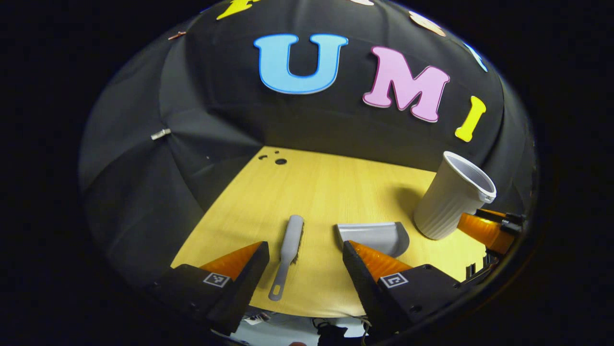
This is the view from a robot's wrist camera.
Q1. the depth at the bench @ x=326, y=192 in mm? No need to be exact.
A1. 532 mm

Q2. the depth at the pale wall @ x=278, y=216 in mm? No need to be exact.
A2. can't see any pale wall

